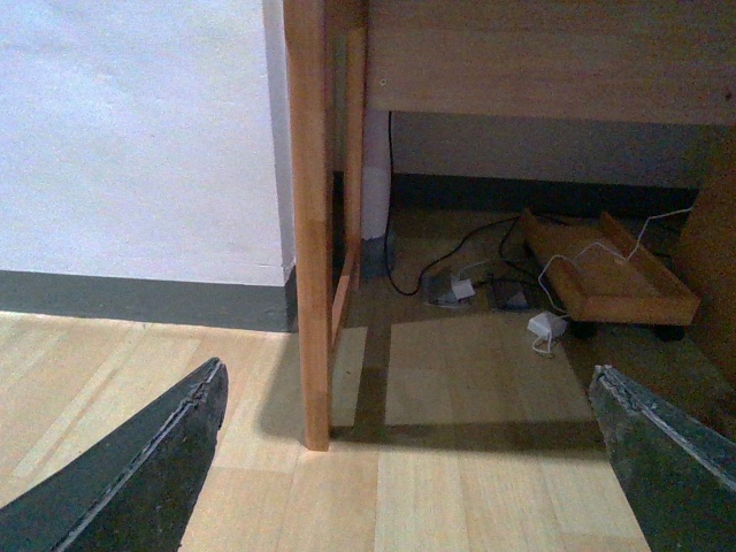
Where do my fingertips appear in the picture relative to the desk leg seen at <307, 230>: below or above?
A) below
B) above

A

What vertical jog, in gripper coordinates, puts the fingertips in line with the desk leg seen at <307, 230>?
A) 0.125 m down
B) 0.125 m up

A

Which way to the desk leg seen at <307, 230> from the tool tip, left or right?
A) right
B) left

B

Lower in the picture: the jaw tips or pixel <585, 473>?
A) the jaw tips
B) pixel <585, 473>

B

